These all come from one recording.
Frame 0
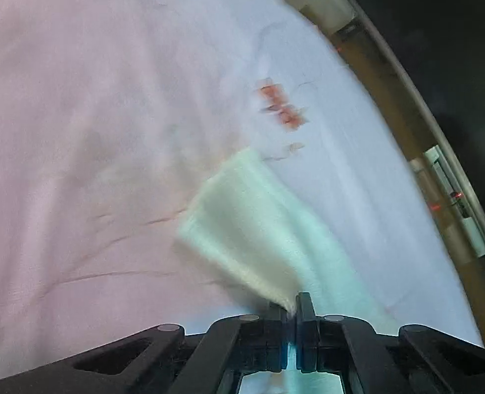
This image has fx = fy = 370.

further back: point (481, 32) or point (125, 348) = point (481, 32)
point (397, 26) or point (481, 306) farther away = point (397, 26)
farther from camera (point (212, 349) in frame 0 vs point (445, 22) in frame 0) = point (445, 22) in frame 0
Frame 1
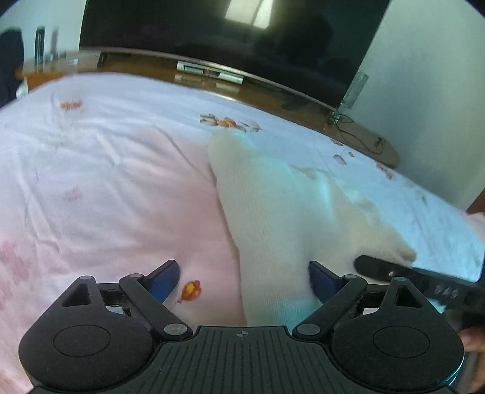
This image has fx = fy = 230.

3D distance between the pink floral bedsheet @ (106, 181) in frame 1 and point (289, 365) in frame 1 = 24 centimetres
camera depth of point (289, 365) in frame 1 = 5 centimetres
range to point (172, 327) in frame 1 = 6 centimetres
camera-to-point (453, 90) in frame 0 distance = 67 centimetres
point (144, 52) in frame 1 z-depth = 64 centimetres
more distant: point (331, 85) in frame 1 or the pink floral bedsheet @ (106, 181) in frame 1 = point (331, 85) in frame 1
